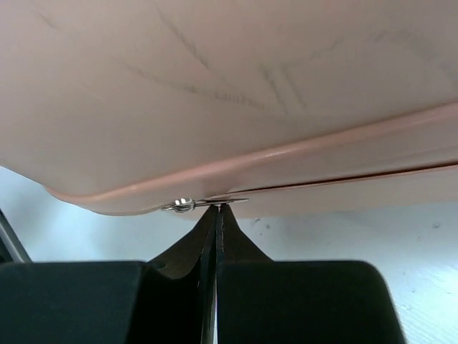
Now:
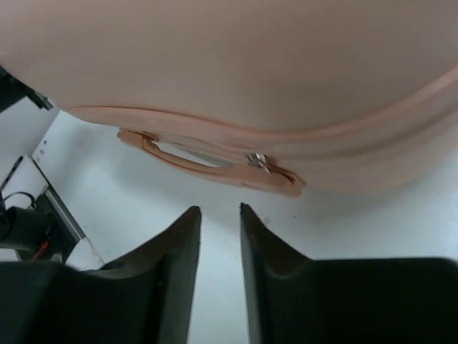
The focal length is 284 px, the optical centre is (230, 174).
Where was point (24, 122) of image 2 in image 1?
out of view
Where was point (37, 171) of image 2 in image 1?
out of view
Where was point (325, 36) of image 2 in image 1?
out of view
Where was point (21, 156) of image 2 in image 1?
out of view
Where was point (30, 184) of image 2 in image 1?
out of view
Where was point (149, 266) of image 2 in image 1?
on the gripper
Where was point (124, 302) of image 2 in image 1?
on the gripper
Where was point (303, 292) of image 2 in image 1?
on the gripper
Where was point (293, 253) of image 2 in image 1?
on the gripper
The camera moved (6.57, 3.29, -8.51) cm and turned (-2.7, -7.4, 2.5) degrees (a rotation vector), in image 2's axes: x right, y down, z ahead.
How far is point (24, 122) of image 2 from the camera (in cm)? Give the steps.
In image 1: out of view, so can't triangulate
Depth ≈ 65.2 cm
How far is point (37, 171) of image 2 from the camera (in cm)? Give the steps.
In image 1: out of view, so can't triangulate
Depth ≈ 60.0 cm
